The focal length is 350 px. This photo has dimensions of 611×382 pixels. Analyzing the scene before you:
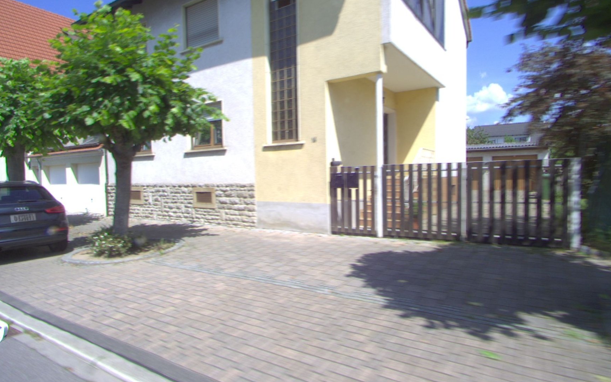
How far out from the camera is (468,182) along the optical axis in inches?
264

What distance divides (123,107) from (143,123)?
0.64 m

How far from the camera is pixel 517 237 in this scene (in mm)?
6274

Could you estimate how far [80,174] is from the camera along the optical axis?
15952 mm

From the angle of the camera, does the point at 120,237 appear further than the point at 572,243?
Yes

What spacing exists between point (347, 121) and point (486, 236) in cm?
430

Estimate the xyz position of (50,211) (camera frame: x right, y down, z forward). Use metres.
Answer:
(-5.27, 0.41, 7.31)

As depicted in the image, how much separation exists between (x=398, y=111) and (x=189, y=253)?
27.2ft

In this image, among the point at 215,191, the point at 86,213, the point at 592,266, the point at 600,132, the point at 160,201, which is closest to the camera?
the point at 592,266

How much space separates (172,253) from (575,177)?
768cm

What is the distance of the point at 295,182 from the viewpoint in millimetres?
8890

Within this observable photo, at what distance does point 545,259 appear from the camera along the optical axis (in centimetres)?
556

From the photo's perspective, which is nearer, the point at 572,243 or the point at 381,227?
the point at 572,243

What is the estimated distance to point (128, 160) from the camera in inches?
295

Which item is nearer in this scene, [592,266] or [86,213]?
[592,266]

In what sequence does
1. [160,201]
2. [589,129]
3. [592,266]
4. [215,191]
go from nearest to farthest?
[592,266] → [589,129] → [215,191] → [160,201]

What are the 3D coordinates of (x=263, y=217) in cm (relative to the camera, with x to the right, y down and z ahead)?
(-114, 69, 957)

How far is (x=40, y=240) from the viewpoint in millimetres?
7106

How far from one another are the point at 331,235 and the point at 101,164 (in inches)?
435

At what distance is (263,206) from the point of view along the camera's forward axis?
9.54 meters

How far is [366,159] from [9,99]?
9880 millimetres

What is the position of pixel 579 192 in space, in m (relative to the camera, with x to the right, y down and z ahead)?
(4.69, 0.03, 5.81)

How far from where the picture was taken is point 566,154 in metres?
6.35
